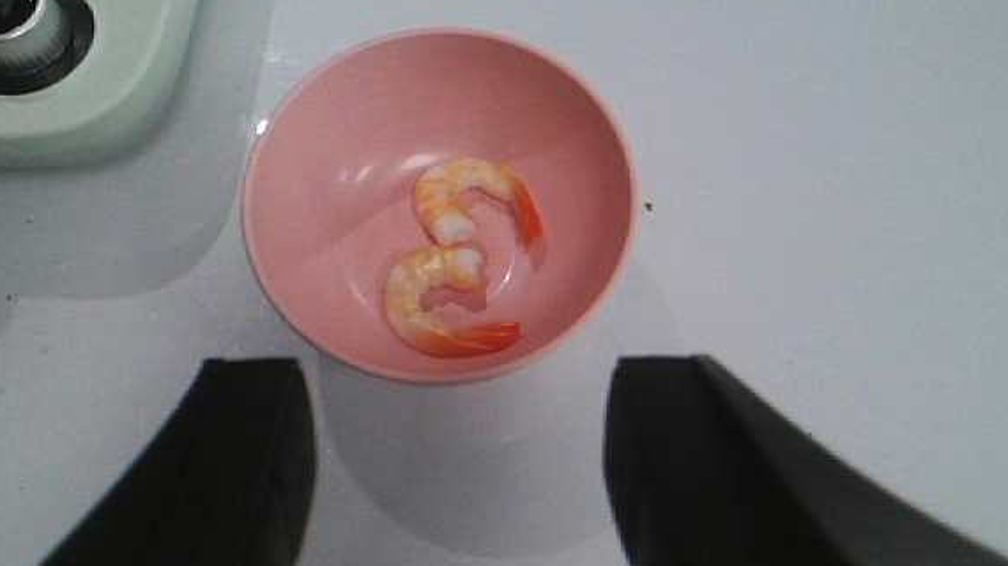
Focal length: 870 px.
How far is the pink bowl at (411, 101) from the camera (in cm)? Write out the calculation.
Real size ≈ 13.2 cm
Edge pixels: (307, 336), (571, 72)
Size in pixels = √((571 − 307)² + (336 − 72)²) = 373 px
Distance = focal length × real size / size in pixels = 870 × 13.2 / 373 = 30.8 cm
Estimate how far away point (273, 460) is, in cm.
8.9
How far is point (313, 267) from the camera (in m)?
0.321
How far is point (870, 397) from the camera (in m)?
0.316
